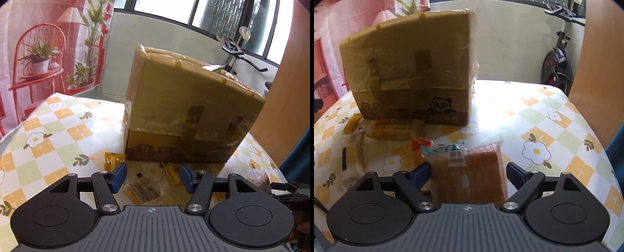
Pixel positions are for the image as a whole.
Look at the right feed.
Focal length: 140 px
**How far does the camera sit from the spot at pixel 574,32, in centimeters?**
Estimated at 90cm.

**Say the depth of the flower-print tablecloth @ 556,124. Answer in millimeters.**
Somewhere near 294mm.

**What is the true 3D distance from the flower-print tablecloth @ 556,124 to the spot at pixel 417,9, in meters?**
Roughly 1.43m in a straight line.

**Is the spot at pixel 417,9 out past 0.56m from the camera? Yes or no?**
yes

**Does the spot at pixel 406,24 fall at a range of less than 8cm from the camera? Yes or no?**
no

